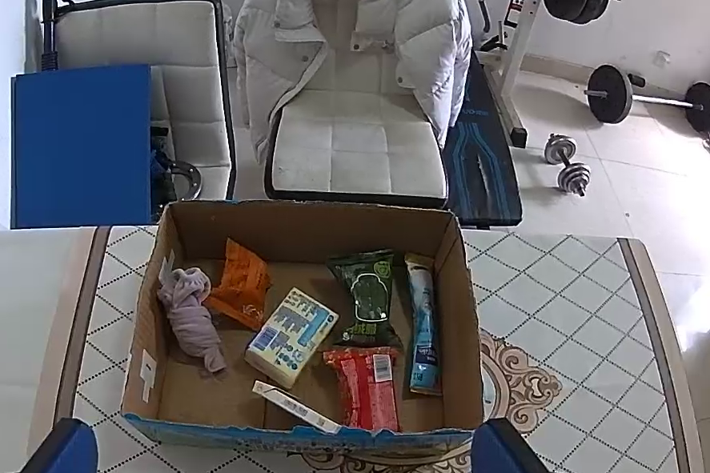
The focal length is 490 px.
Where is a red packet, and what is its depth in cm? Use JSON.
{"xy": [366, 397], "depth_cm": 50.1}
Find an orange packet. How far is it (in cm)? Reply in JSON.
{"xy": [238, 284], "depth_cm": 55.7}
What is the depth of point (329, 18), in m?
1.116
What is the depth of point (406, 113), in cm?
125.1
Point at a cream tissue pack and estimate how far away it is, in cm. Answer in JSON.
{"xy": [290, 334], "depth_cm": 53.1}
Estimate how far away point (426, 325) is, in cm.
54.9
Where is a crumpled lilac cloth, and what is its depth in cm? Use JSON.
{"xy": [190, 314], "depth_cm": 52.9}
